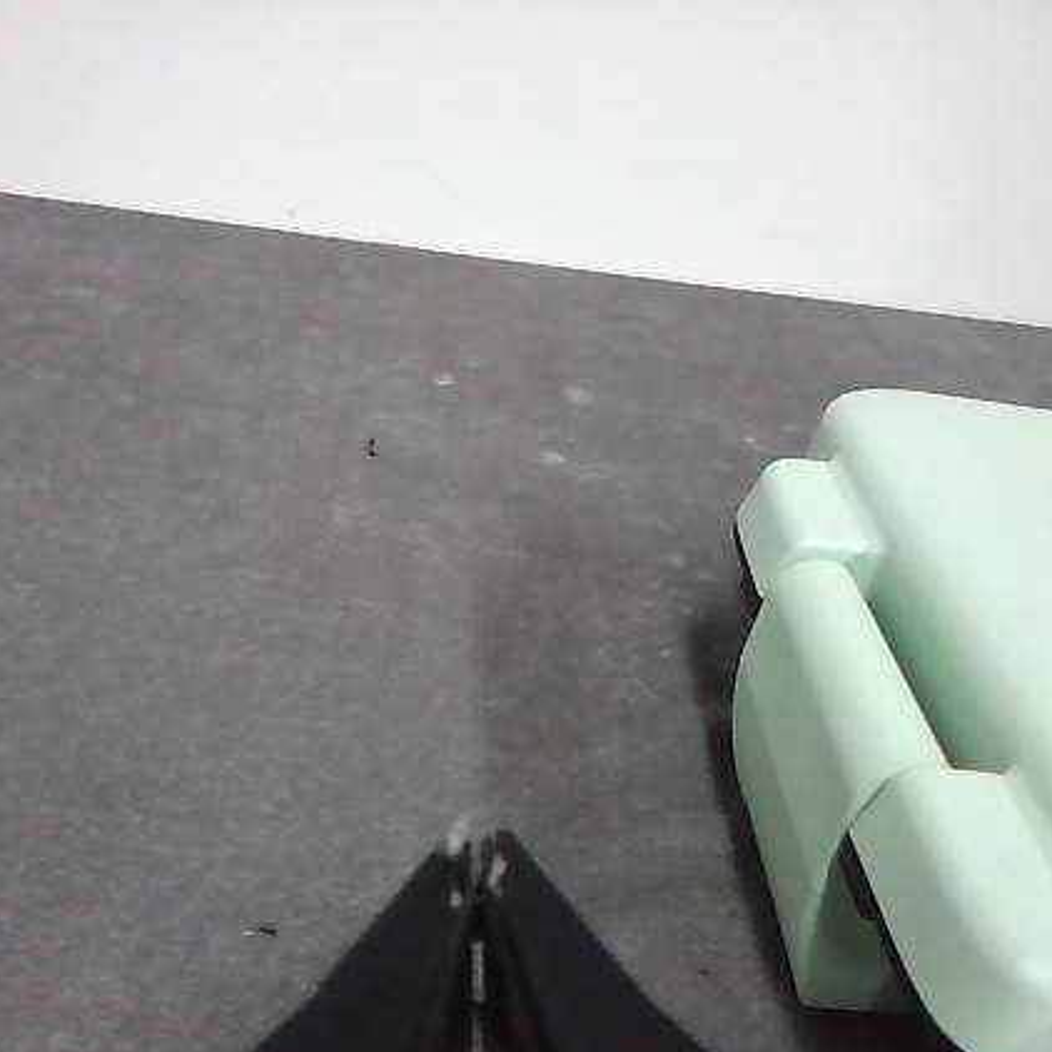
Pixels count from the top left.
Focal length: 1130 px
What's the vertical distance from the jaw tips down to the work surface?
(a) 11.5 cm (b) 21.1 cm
a
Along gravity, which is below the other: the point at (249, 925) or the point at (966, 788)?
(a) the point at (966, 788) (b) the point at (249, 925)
b
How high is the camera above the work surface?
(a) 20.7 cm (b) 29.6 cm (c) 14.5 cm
a
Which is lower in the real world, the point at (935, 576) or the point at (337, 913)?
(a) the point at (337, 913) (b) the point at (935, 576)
a
